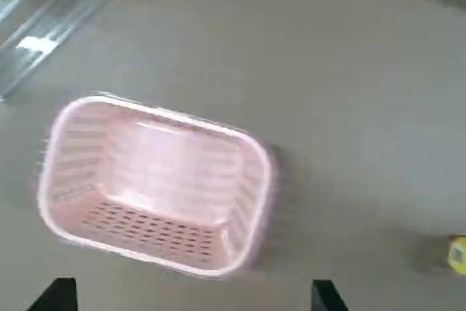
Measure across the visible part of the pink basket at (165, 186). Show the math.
Real span ≈ 28.9 cm
Opposite edges: (46, 156), (266, 215)
Span in the image = √((266 − 46)² + (215 − 156)²) = 228 px
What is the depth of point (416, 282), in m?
0.696
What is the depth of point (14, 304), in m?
0.704
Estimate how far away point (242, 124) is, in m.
0.677
